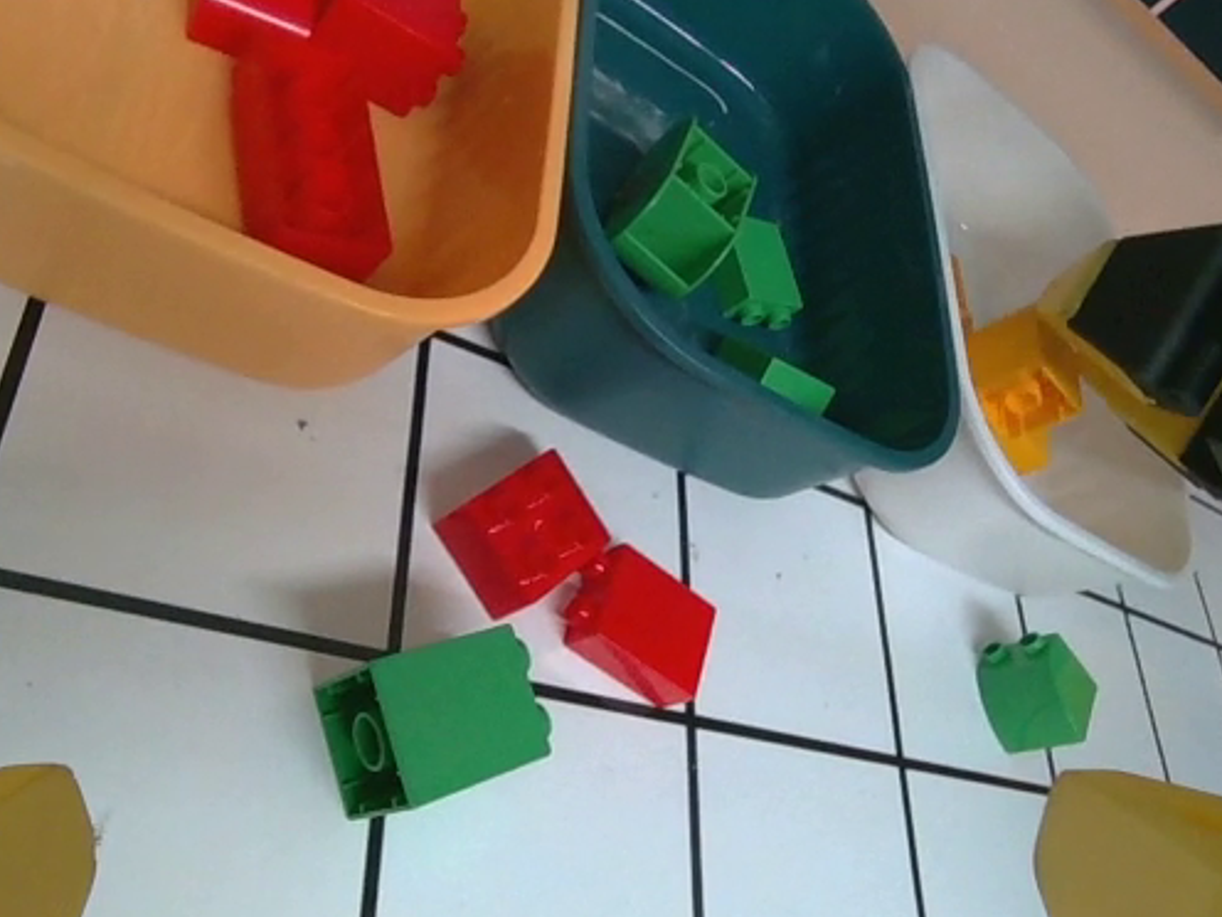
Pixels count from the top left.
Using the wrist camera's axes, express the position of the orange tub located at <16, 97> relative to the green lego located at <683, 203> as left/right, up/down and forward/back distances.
Left: 0.175 m, up: 0.005 m, back: 0.081 m
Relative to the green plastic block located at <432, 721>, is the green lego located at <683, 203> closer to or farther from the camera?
Farther
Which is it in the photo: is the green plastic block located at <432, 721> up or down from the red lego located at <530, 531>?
Down
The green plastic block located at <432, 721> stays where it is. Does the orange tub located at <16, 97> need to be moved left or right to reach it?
Right
